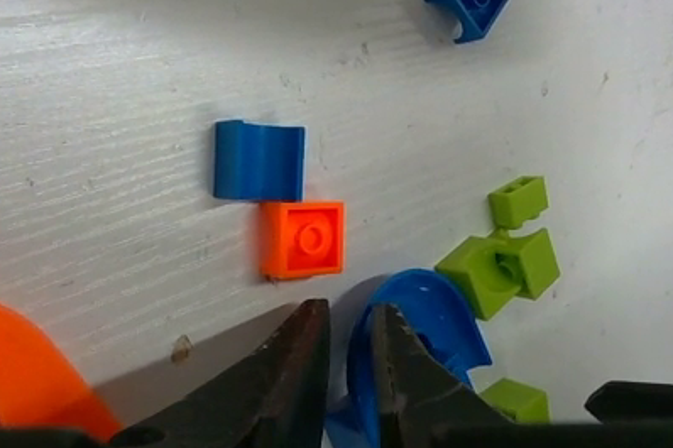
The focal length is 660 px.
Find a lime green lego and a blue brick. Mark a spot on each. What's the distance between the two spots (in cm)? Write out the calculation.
Lime green lego: at (518, 401), depth ≈ 18.7 cm
Blue brick: at (257, 158), depth ≈ 13.4 cm
Difference in the image plane ≈ 8.9 cm
Depth difference = 18.7 - 13.4 = 5.3 cm
Straight-line distance = √(difference in the image plane² + depth difference²) = √(8.9² + 5.3²) = 10.4 cm
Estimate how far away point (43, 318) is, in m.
0.117
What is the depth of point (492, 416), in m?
0.082
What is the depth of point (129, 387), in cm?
12.8
